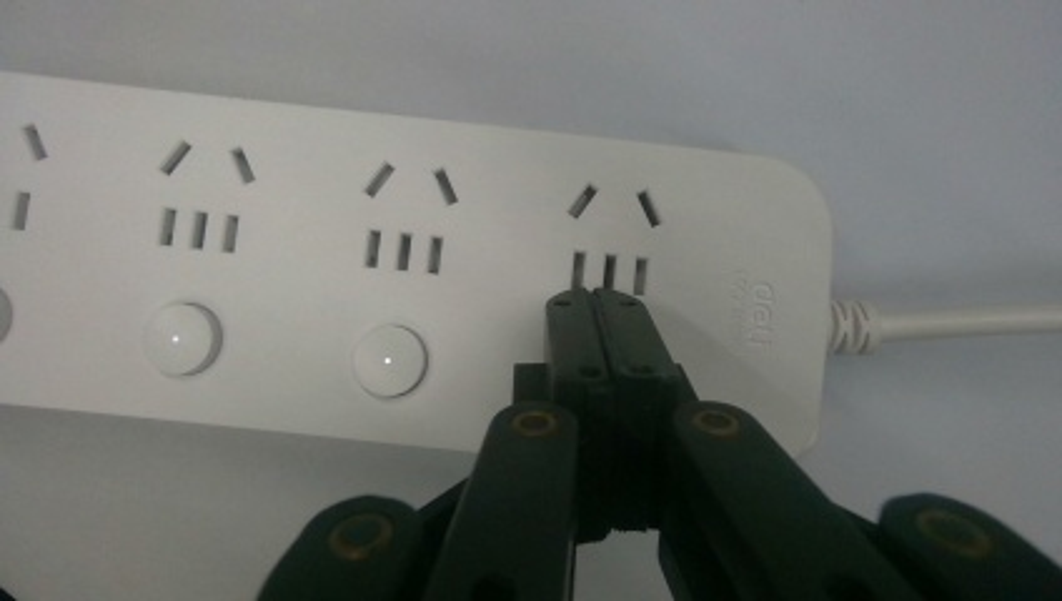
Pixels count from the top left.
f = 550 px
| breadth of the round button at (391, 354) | 0.6 inches. |
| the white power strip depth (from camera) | 4.4 inches. |
